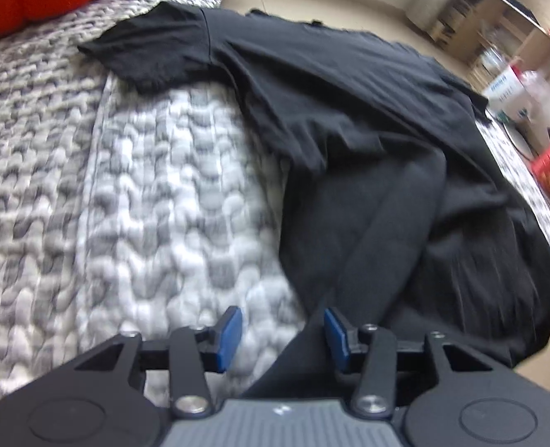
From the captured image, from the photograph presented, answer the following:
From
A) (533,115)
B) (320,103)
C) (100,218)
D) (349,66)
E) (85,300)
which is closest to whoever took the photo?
(85,300)

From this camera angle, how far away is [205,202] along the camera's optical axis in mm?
186

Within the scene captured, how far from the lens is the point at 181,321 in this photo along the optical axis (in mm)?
149

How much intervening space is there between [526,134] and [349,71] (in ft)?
6.18

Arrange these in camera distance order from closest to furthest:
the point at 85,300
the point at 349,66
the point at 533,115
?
the point at 85,300 < the point at 349,66 < the point at 533,115

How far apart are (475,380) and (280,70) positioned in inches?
11.47

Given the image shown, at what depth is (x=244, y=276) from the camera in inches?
6.70

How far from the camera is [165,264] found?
0.531ft

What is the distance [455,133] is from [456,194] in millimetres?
100

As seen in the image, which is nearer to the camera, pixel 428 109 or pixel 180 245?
pixel 180 245

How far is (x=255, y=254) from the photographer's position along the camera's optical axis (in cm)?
17.9

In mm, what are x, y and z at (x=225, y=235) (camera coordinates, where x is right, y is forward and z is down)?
(-29, 179, 7)

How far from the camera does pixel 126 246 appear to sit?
162 mm

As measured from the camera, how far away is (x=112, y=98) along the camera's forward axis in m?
0.22

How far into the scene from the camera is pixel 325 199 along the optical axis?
0.21 m

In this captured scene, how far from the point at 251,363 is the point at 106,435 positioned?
0.372 ft

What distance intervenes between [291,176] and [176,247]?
0.09 metres

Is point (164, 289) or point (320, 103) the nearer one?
point (164, 289)

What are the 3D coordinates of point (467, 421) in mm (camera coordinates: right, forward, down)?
(40, 46, 41)

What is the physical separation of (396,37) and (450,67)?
0.42 m

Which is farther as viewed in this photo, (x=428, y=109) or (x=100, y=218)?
(x=428, y=109)

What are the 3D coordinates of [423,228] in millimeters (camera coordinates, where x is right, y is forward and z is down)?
(112, 217, 3)

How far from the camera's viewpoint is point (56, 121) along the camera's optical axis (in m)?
0.21
